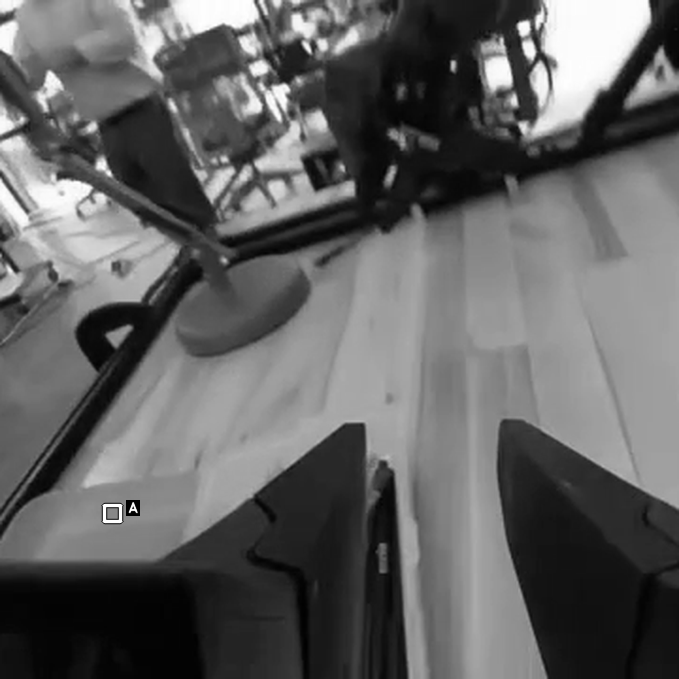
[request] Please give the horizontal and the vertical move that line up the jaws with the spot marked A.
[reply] Left by 19.5 cm, down by 19.5 cm
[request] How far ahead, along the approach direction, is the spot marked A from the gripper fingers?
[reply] 25.6 cm
